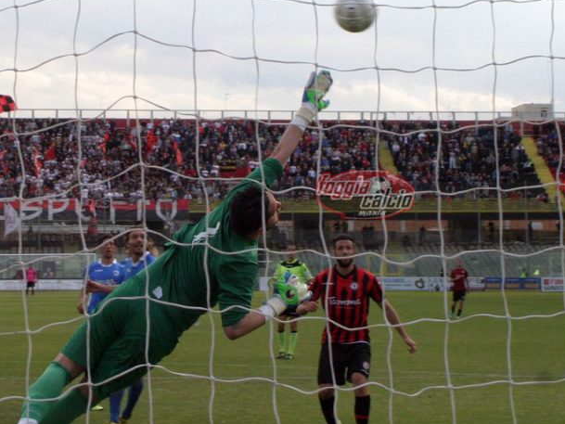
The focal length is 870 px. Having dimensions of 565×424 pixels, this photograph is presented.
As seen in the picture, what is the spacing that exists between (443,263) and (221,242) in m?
1.52

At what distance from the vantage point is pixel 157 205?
3081 cm

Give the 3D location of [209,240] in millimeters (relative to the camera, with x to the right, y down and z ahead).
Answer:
(-362, 142, 4339)

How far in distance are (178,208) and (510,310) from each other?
11727mm

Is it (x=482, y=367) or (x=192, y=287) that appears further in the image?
(x=482, y=367)

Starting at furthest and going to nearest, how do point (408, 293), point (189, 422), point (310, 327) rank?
point (408, 293)
point (310, 327)
point (189, 422)

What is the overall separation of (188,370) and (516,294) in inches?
865

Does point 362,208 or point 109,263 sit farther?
point 362,208

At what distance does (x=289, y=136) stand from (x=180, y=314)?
110 centimetres

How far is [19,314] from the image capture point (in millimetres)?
22100

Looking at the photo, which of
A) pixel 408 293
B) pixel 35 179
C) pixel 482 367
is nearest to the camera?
pixel 482 367

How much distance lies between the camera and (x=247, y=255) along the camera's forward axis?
420 centimetres

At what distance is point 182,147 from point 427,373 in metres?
11.2

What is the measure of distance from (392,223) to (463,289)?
14.2 m

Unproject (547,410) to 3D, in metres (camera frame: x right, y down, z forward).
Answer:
(2.59, 1.94, 8.46)

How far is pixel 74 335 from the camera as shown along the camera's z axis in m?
4.42

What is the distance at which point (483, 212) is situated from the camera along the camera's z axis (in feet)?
114

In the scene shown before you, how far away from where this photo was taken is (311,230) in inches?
1253

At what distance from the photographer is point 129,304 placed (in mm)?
4330

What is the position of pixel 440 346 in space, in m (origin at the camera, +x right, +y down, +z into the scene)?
(2.63, 2.24, 14.51)

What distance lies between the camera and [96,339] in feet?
14.1

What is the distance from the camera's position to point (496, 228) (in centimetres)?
3422

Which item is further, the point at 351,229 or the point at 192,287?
the point at 351,229
